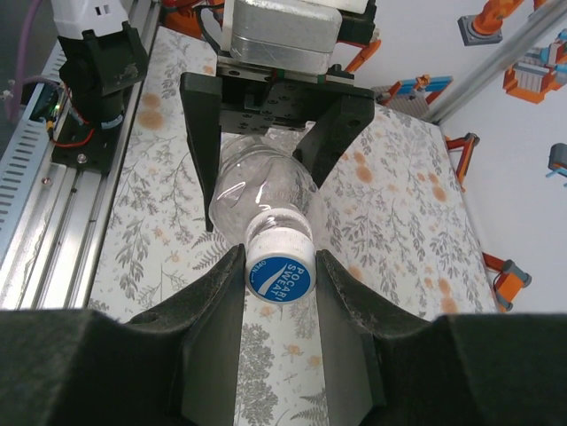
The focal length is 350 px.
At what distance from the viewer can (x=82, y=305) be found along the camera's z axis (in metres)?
0.39

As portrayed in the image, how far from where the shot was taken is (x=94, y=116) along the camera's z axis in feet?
1.56

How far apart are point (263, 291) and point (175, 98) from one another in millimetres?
531

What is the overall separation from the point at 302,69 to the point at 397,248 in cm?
54.5

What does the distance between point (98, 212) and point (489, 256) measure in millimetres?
762

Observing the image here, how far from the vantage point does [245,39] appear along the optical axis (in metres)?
0.14

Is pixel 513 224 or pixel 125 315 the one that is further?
pixel 513 224

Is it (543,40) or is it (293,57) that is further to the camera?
(543,40)

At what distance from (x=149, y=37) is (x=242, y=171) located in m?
0.57

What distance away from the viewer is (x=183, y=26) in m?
0.72

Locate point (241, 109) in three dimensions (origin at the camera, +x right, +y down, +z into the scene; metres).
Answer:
(-0.029, -0.068, 0.234)

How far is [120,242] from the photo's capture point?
441 mm

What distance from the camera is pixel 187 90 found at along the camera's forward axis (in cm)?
17.7

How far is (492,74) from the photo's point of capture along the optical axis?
818 mm

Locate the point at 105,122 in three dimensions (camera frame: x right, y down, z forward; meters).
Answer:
(-0.254, -0.125, 0.490)

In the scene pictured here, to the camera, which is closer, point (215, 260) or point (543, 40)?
point (215, 260)

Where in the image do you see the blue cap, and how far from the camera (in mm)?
(281, 277), 136 mm

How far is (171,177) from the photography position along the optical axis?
51.5cm
